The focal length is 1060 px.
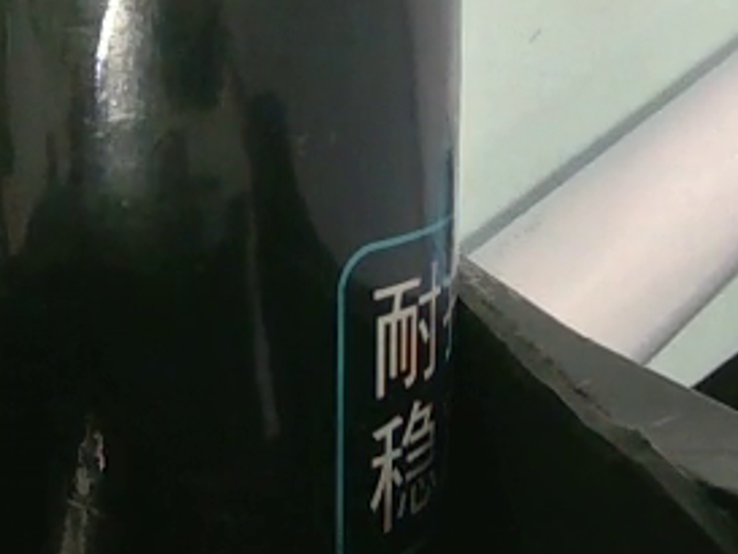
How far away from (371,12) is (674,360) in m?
0.350

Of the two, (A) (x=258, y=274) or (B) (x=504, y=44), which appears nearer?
(A) (x=258, y=274)

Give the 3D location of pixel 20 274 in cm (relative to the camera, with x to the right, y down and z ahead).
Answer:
(-3.2, 0.0, 9.3)

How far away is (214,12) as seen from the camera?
8.9 centimetres

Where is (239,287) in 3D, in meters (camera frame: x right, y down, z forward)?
(-0.012, 0.001, 0.095)

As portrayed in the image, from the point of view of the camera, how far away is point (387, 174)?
10.1cm

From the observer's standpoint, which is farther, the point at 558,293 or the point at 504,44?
the point at 504,44

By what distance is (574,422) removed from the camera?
0.091 m

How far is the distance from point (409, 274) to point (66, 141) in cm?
3.6

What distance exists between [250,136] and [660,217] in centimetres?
31.2

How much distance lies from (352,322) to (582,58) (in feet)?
1.402

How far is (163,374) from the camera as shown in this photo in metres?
0.095

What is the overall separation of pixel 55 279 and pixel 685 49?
0.484 m

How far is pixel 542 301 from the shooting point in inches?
13.76

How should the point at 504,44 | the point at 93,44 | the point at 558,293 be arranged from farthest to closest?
the point at 504,44 → the point at 558,293 → the point at 93,44

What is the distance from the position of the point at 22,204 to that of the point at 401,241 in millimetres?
36

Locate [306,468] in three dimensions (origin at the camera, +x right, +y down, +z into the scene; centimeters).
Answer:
(-0.6, 1.8, 10.2)

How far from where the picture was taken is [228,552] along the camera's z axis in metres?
0.101

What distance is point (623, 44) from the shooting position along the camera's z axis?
0.517 meters

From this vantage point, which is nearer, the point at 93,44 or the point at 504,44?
the point at 93,44

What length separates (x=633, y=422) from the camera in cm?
9.1

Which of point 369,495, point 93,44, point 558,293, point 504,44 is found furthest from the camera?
point 504,44

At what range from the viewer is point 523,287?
1.158 feet
